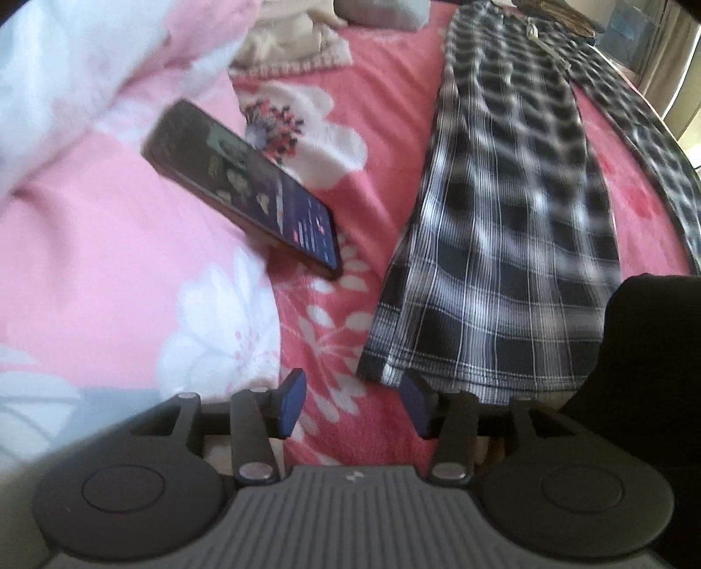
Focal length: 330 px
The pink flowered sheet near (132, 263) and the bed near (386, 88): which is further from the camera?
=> My answer is the bed.
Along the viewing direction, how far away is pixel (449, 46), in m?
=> Looks like 0.386 m.
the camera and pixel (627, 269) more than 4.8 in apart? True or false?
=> True
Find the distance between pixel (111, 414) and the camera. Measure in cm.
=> Close to 7.8 cm.
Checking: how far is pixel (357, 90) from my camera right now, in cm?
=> Around 33.8 cm.
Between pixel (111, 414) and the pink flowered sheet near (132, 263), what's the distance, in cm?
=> I get 5.5 cm.
